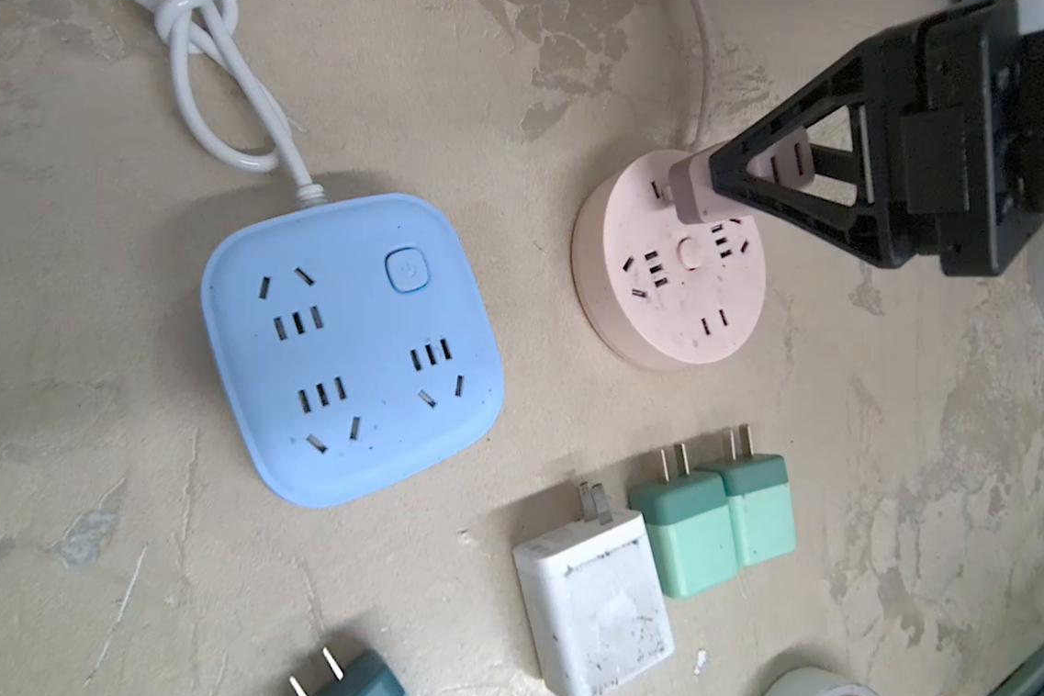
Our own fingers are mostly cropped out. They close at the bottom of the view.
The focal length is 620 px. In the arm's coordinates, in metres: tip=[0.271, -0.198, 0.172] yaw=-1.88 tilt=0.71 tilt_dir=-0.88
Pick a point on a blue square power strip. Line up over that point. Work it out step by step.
Blue square power strip: at (353, 343)
Going straight down, the gripper lands at: (343, 523)
Gap right in the picture ≈ -0.001 m
Gap up in the picture ≈ 0.063 m
Picture right, in the arm's axes = (cos(yaw), sin(yaw)) = (cos(-1.88), sin(-1.88)) = (-0.304, -0.953)
Picture up, in the arm's axes = (-sin(yaw), cos(yaw)) = (0.953, -0.304)
Move = gap right × picture right + gap up × picture up = -0.001 × (-0.304, -0.953) + 0.063 × (0.953, -0.304) = (0.060, -0.018) m
Goal = tip + move = (0.271, -0.198) + (0.060, -0.018) = (0.331, -0.216) m
Distance to move = √(0.060² + (-0.018)²) = 0.063 m
Lined up before the move (within 0.02 m)? 0.063 ≥ 0.02, so no
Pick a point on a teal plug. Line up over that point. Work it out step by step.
Teal plug: at (684, 508)
Going straight down, the gripper lands at: (343, 523)
Gap right in the picture ≈ 0.147 m
Gap up in the picture ≈ -0.001 m
Picture right, in the arm's axes = (cos(yaw), sin(yaw)) = (cos(-1.88), sin(-1.88)) = (-0.304, -0.953)
Picture up, in the arm's axes = (-sin(yaw), cos(yaw)) = (0.953, -0.304)
Move = gap right × picture right + gap up × picture up = 0.147 × (-0.304, -0.953) + (-0.001) × (0.953, -0.304) = (-0.046, -0.140) m
Goal = tip + move = (0.271, -0.198) + (-0.046, -0.140) = (0.225, -0.338) m
Distance to move = √((-0.046)² + (-0.140)²) = 0.147 m
Lined up before the move (within 0.02 m)? 0.147 ≥ 0.02, so no
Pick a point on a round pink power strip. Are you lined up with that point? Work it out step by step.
Round pink power strip: at (672, 282)
Going straight down, the gripper lands at: (343, 523)
Gap right in the picture ≈ 0.146 m
Gap up in the picture ≈ 0.097 m
Picture right, in the arm's axes = (cos(yaw), sin(yaw)) = (cos(-1.88), sin(-1.88)) = (-0.304, -0.953)
Picture up, in the arm's axes = (-sin(yaw), cos(yaw)) = (0.953, -0.304)
Move = gap right × picture right + gap up × picture up = 0.146 × (-0.304, -0.953) + 0.097 × (0.953, -0.304) = (0.048, -0.169) m
Goal = tip + move = (0.271, -0.198) + (0.048, -0.169) = (0.319, -0.367) m
Distance to move = √(0.048² + (-0.169)²) = 0.176 m
Lined up (within 0.02 m)? 0.176 ≥ 0.02, so no
